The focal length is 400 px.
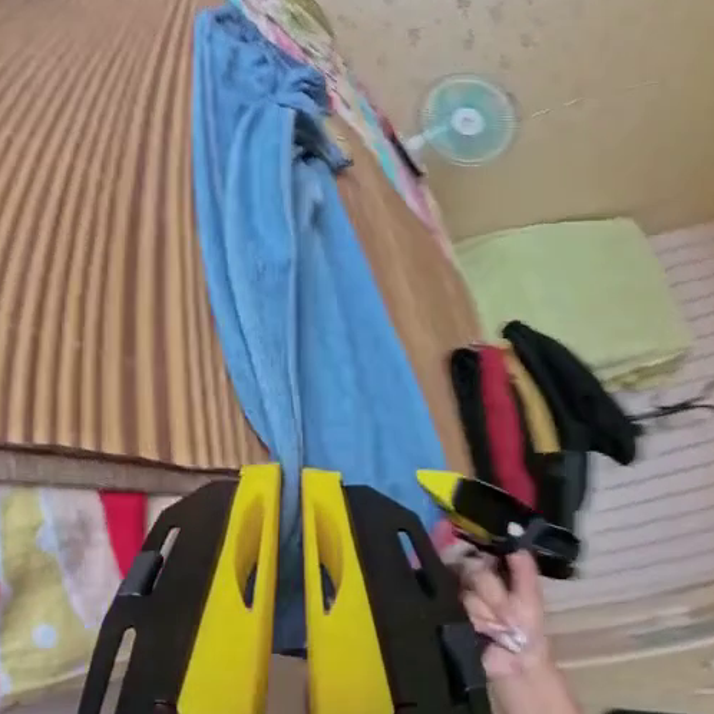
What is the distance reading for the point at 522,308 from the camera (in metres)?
2.25

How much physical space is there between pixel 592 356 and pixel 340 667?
7.763 ft

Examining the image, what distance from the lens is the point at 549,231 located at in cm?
236.1

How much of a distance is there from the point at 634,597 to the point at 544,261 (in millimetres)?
2132

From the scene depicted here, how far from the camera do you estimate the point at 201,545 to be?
7.9cm

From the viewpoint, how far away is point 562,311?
7.145 ft

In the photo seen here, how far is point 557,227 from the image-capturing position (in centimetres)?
236.1

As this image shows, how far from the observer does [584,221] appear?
233.6 centimetres

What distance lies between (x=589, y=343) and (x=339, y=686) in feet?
7.86

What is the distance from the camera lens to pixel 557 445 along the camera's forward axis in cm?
73.4

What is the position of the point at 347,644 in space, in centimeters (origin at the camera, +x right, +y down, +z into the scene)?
(0.0, 5.2, 6.2)

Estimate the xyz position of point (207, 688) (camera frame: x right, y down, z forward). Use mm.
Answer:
(-24, 54, 48)

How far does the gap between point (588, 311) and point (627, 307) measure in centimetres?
24.6

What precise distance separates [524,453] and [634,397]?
2.01 meters

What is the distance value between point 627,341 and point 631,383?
33.5cm

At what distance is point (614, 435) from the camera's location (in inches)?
29.06

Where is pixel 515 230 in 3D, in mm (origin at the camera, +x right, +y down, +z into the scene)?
(966, -814, 2430)

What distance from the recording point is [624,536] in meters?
2.11
